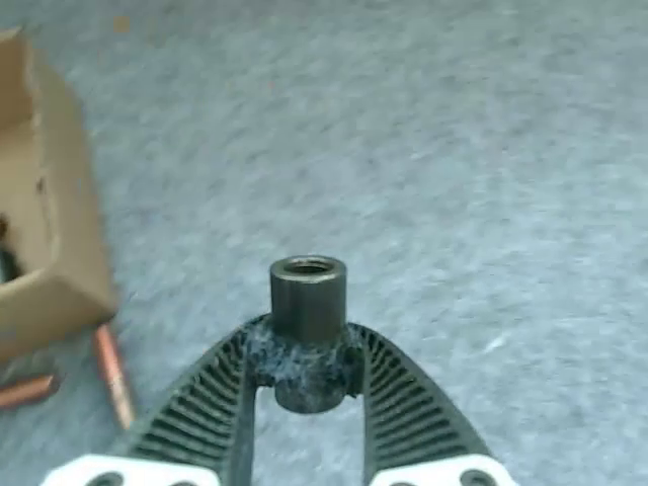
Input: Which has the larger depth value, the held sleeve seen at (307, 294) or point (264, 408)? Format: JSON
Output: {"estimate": "point (264, 408)"}
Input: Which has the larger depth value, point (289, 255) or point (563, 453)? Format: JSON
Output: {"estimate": "point (289, 255)"}
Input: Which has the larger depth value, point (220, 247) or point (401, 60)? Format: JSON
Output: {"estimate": "point (401, 60)"}
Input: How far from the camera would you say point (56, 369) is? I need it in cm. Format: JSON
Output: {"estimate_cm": 22}
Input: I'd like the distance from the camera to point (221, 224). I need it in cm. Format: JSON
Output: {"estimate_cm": 24}
